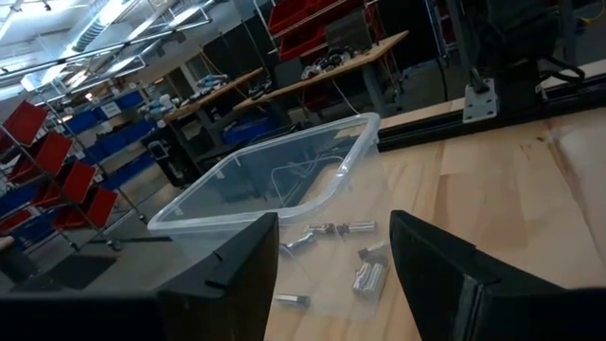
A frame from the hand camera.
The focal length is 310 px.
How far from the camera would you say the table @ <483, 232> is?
32.5 cm
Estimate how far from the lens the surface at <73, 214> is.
304.2 cm
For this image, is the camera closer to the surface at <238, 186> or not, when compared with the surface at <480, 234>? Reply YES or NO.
NO
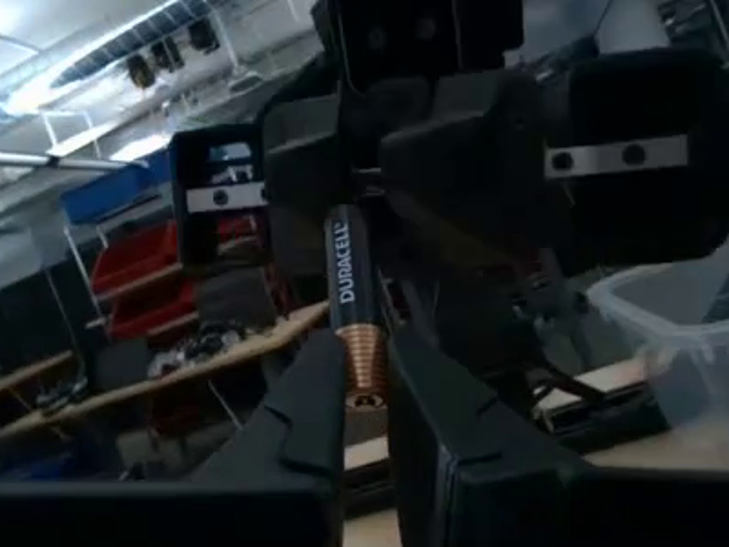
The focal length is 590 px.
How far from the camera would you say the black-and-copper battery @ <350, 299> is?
11.8 cm
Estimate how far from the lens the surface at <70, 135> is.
420.3 cm
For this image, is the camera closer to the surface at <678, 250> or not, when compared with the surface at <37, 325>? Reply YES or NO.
YES
